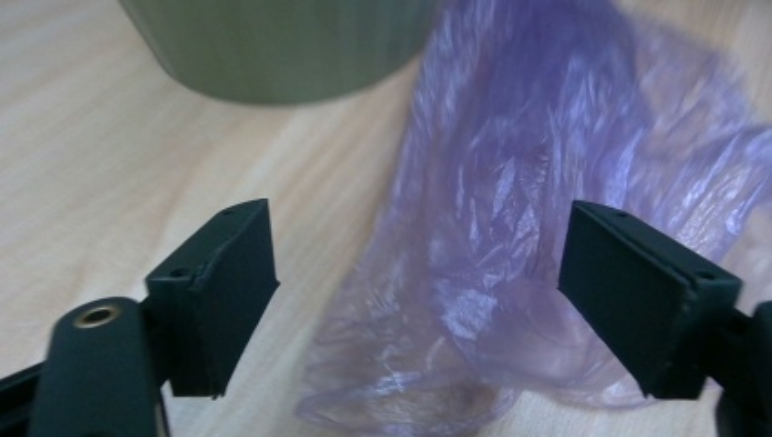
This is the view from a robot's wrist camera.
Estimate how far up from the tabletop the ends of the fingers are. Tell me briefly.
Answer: I'd estimate 1.3 inches.
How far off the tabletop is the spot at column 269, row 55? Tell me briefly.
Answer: It's 1.1 inches up.
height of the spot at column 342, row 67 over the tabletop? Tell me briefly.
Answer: Its height is 0.6 inches.
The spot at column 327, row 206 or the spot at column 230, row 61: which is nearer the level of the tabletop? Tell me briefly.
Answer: It's the spot at column 327, row 206.
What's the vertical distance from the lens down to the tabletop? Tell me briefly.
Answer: The camera is at 5.3 inches.
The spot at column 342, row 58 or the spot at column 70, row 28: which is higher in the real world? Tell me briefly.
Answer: It's the spot at column 342, row 58.
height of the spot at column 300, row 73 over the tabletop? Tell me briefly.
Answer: Its height is 0.7 inches.
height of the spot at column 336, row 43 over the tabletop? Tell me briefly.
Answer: Its height is 1.1 inches.
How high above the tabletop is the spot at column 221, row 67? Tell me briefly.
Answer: Its height is 0.8 inches.
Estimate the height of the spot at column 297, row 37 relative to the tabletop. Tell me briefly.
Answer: Its height is 1.4 inches.
